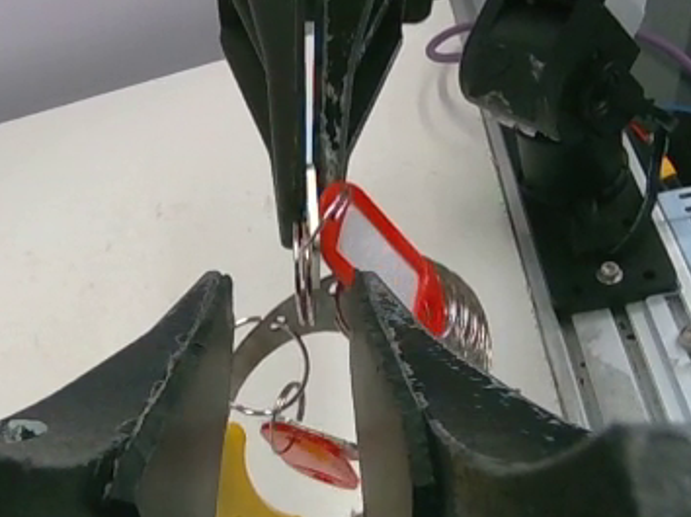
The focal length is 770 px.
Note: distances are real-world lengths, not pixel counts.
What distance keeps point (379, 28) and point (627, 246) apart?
30.9 centimetres

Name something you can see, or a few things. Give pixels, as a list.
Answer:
- keyring (239, 484)
- red-tagged key (381, 268)

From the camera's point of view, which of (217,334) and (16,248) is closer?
(217,334)

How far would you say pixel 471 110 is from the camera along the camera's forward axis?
0.575m

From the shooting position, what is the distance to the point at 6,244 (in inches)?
24.64

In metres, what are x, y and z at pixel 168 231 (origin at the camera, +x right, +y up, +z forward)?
(-0.137, 0.021, 0.585)

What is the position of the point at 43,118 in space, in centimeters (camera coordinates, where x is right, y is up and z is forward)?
(-29.7, 13.8, 72.7)

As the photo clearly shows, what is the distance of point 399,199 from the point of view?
0.541 meters

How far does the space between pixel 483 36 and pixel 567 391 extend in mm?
198

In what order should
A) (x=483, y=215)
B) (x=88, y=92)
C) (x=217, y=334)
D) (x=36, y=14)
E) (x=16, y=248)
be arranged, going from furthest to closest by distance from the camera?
(x=88, y=92) > (x=36, y=14) > (x=16, y=248) > (x=483, y=215) > (x=217, y=334)

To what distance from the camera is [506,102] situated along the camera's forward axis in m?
0.415

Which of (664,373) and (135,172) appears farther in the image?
(135,172)

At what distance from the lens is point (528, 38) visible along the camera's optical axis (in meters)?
0.394

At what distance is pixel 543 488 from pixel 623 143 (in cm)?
46.1

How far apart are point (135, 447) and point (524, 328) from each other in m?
0.409

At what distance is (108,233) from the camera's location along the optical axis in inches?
23.71

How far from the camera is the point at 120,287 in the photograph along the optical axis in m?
0.561

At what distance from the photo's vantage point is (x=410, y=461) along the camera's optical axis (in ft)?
0.232
